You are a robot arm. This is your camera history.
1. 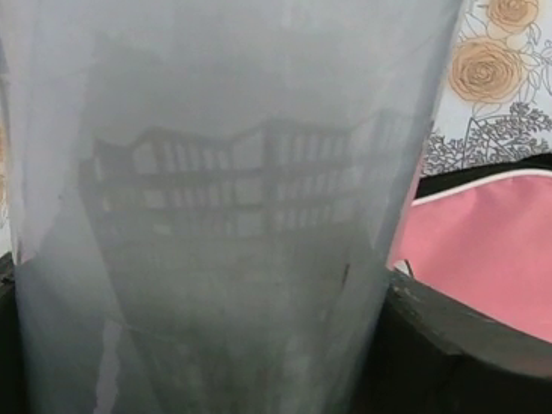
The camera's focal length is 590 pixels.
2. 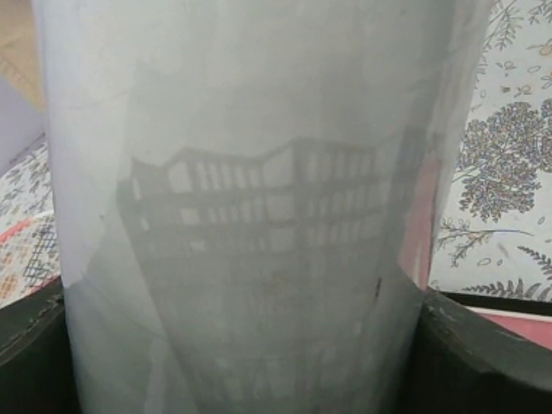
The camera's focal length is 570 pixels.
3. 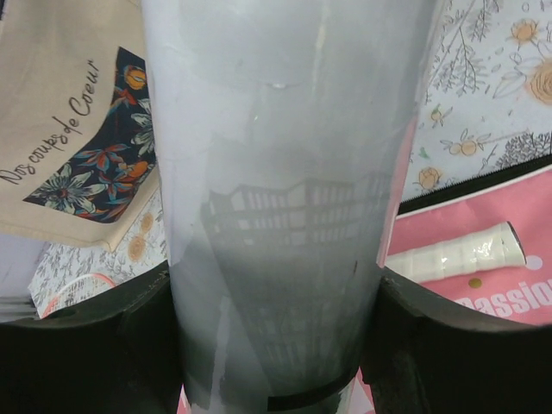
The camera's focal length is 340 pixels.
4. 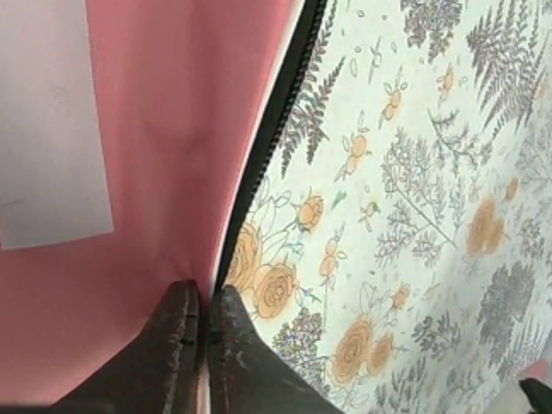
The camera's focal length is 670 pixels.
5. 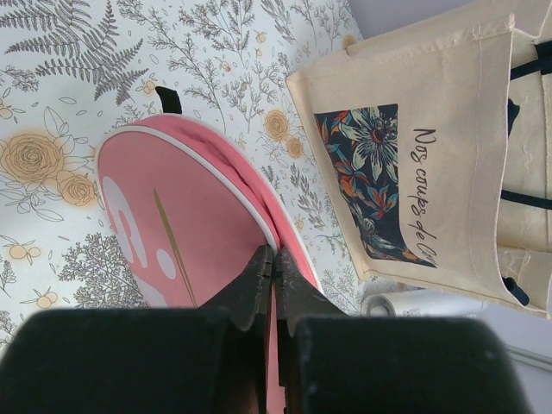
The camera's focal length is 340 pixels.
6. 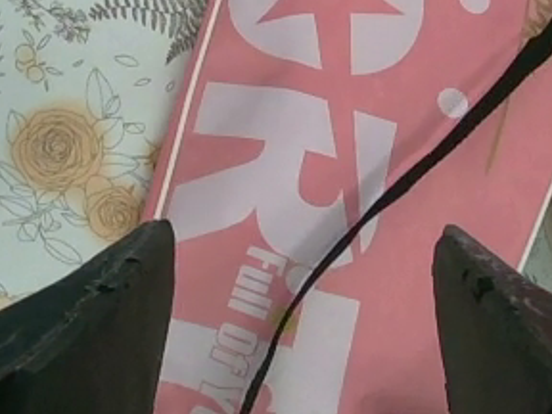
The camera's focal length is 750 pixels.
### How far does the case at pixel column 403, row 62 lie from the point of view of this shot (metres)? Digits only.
0.369

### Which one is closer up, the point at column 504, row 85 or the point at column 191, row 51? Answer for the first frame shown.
point at column 191, row 51

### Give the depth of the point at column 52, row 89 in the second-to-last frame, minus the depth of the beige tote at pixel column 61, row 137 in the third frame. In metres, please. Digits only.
-0.049

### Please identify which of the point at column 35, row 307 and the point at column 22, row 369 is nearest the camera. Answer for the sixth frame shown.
point at column 22, row 369

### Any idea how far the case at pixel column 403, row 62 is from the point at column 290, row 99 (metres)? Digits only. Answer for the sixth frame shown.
0.061

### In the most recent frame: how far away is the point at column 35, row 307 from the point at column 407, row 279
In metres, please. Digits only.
0.256

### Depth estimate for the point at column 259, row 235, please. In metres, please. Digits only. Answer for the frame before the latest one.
0.153

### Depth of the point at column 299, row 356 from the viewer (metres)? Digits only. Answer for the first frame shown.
0.086

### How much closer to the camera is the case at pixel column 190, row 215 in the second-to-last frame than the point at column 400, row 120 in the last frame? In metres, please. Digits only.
0.181

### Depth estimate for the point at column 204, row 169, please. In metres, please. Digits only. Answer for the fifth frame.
0.156

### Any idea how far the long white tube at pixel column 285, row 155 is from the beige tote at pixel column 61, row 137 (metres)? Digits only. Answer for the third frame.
0.351

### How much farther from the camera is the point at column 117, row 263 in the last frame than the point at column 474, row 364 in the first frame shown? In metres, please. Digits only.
0.047

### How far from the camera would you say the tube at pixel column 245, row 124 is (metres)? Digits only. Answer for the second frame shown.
0.061

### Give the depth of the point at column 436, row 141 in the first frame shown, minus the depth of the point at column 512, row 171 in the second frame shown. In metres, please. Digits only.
-0.054

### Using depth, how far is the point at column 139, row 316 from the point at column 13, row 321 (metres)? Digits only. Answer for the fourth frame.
0.030

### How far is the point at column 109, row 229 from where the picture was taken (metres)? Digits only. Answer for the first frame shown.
0.071

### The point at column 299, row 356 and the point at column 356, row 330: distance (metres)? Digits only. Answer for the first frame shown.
0.013

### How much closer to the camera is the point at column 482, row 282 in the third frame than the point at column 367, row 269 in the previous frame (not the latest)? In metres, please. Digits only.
0.322

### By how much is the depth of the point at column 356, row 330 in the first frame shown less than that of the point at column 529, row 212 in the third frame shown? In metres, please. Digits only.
0.137

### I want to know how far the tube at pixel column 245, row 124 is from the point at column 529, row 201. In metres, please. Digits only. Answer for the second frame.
0.355

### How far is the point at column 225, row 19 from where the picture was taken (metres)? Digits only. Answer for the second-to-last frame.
0.382

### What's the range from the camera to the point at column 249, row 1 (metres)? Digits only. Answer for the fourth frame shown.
0.136

